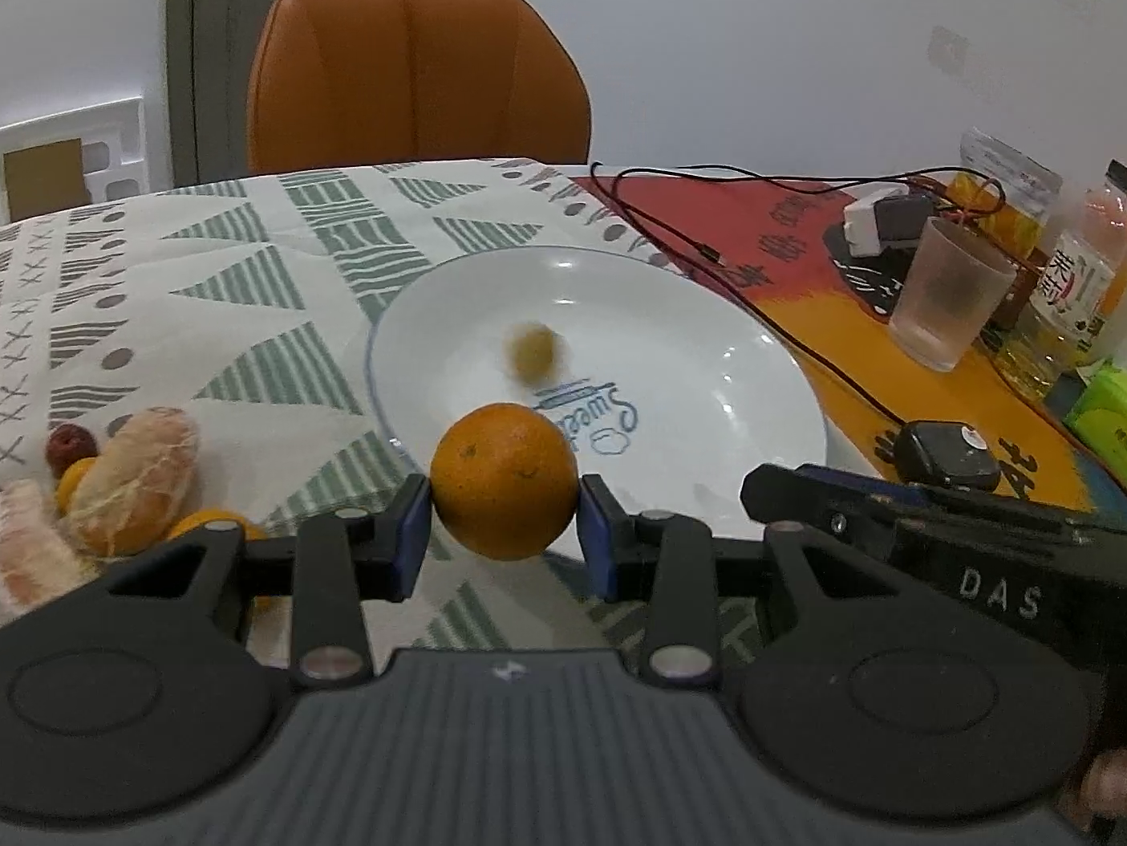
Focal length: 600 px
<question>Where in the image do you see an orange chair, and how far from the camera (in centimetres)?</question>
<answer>x=418, y=76, 73.0 cm</answer>
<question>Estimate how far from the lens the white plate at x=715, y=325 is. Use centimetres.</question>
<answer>approx. 31.0 cm</answer>
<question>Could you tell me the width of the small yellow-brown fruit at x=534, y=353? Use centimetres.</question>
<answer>approx. 2.5 cm</answer>
